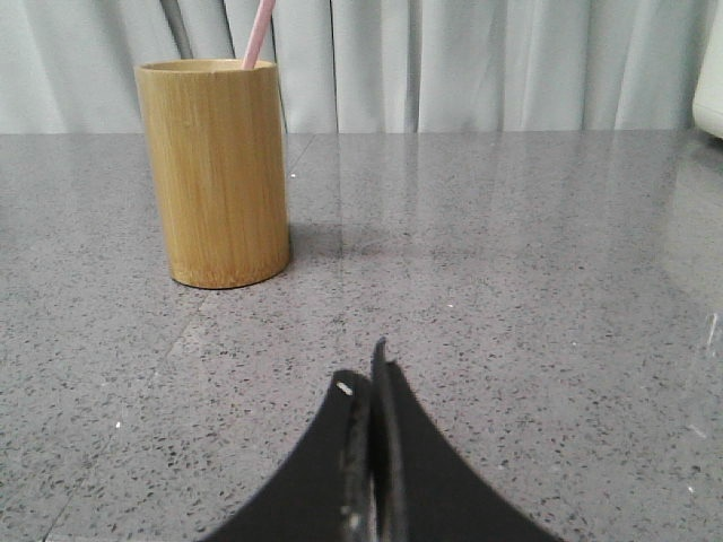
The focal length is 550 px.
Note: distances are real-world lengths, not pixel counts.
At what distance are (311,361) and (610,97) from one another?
0.624 metres

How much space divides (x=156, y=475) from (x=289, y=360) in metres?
0.085

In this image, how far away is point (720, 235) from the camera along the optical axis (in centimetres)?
41.3

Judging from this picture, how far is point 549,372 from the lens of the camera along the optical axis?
0.267 meters

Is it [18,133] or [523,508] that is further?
[18,133]

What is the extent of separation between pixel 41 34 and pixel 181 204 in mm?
571

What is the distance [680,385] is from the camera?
0.256 metres

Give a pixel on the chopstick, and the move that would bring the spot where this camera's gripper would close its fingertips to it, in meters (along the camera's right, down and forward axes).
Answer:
(258,34), offset (-0.058, -0.154, 0.190)

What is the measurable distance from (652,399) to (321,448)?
21.7 centimetres

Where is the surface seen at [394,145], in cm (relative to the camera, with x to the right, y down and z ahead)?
(4.6, -14.2, 69.9)

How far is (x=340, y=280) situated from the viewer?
1.183ft

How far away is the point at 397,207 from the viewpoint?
488mm

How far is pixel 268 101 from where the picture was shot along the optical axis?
0.327m

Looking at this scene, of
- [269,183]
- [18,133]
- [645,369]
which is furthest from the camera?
[18,133]

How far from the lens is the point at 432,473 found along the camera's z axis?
0.075m

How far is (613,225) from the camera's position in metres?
0.437

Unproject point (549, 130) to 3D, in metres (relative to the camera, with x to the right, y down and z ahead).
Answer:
(0.254, -0.169, 0.742)

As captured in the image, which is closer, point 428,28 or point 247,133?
point 247,133

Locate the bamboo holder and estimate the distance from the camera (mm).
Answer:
(220, 169), 321 mm
